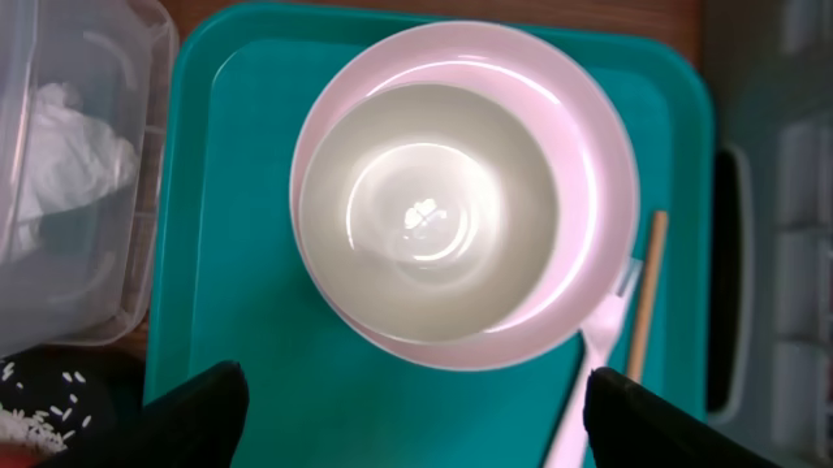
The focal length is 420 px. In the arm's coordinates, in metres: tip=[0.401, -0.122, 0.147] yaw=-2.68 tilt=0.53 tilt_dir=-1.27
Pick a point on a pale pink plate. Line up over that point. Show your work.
Pale pink plate: at (484, 57)
Where the gripper would land: (390, 312)
Error right in the image ≈ 0.051 m
Error up in the image ≈ 0.145 m
Image right, in the arm's axes = (cos(yaw), sin(yaw)) = (cos(-2.68), sin(-2.68)) = (-0.895, -0.445)
Image up, in the arm's axes = (-sin(yaw), cos(yaw)) = (0.445, -0.895)
Move = error right × image right + error up × image up = 0.051 × (-0.895, -0.445) + 0.145 × (0.445, -0.895) = (0.019, -0.152) m
Goal = tip + move = (0.401, -0.122) + (0.019, -0.152) = (0.420, -0.274) m
Length of the move = √(0.019² + (-0.152)²) = 0.153 m
Lined up before moving (within 0.02 m)? 0.153 ≥ 0.02, so no
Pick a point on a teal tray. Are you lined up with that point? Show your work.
Teal tray: at (352, 408)
Where the gripper would land: (390, 312)
Error right in the image ≈ -0.020 m
Error up in the image ≈ -0.054 m
Image right, in the arm's axes = (cos(yaw), sin(yaw)) = (cos(-2.68), sin(-2.68)) = (-0.895, -0.445)
Image up, in the arm's axes = (-sin(yaw), cos(yaw)) = (0.445, -0.895)
Move = error right × image right + error up × image up = -0.020 × (-0.895, -0.445) + (-0.054) × (0.445, -0.895) = (-0.006, 0.057) m
Goal = tip + move = (0.401, -0.122) + (-0.006, 0.057) = (0.395, -0.065) m
Length of the move = √((-0.006)² + 0.057²) = 0.057 m
Lined up (within 0.02 m)? 0.057 ≥ 0.02, so no
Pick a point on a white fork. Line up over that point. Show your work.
White fork: at (603, 324)
Where the gripper would land: (390, 312)
Error right in the image ≈ 0.121 m
Error up in the image ≈ -0.006 m
Image right, in the arm's axes = (cos(yaw), sin(yaw)) = (cos(-2.68), sin(-2.68)) = (-0.895, -0.445)
Image up, in the arm's axes = (-sin(yaw), cos(yaw)) = (0.445, -0.895)
Move = error right × image right + error up × image up = 0.121 × (-0.895, -0.445) + (-0.006) × (0.445, -0.895) = (-0.111, -0.048) m
Goal = tip + move = (0.401, -0.122) + (-0.111, -0.048) = (0.290, -0.170) m
Length of the move = √((-0.111)² + (-0.048)²) = 0.121 m
Lined up before moving (within 0.02 m)? 0.121 ≥ 0.02, so no
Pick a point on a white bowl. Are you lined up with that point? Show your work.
White bowl: at (430, 207)
Where the gripper would land: (390, 312)
Error right in the image ≈ 0.022 m
Error up in the image ≈ 0.060 m
Image right, in the arm's axes = (cos(yaw), sin(yaw)) = (cos(-2.68), sin(-2.68)) = (-0.895, -0.445)
Image up, in the arm's axes = (-sin(yaw), cos(yaw)) = (0.445, -0.895)
Move = error right × image right + error up × image up = 0.022 × (-0.895, -0.445) + 0.060 × (0.445, -0.895) = (0.007, -0.063) m
Goal = tip + move = (0.401, -0.122) + (0.007, -0.063) = (0.408, -0.185) m
Length of the move = √(0.007² + (-0.063)²) = 0.063 m
Lined up (within 0.02 m)? 0.063 ≥ 0.02, so no
